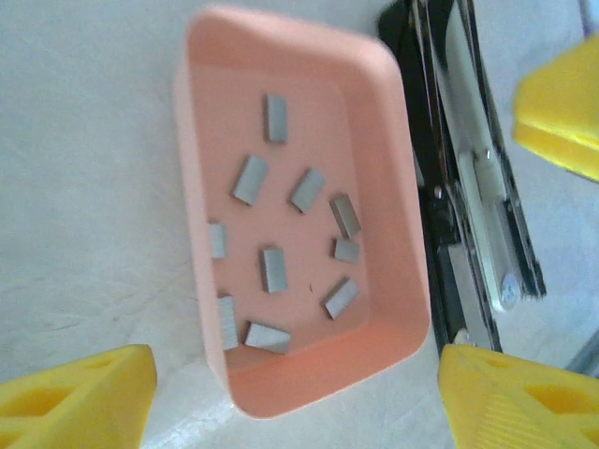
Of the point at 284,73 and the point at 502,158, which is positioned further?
the point at 502,158

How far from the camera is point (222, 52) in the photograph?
189 millimetres

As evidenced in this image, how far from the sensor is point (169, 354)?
0.583 ft

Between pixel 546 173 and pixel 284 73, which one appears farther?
pixel 546 173

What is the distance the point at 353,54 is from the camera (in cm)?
21.2

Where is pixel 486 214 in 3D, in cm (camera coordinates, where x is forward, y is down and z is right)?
(32.2, -1.0, 16.9)

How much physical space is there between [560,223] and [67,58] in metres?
0.49

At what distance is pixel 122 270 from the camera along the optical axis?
16.9cm

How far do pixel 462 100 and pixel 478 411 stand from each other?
29.1 centimetres

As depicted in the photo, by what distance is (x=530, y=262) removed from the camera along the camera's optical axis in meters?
0.31

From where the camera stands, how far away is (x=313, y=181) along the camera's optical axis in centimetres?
23.0

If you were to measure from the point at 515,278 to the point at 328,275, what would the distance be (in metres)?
0.20

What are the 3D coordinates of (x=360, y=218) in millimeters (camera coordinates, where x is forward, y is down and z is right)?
(250, -5, 45)

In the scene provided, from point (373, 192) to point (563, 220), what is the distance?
1.063 ft

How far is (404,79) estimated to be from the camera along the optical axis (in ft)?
0.86

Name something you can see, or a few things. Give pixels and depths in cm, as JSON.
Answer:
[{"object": "staples", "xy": [275, 268], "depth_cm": 20.7}, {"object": "salmon tray", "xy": [317, 373], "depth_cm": 19.3}]

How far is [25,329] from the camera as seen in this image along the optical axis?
0.15m

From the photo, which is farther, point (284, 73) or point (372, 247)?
point (372, 247)
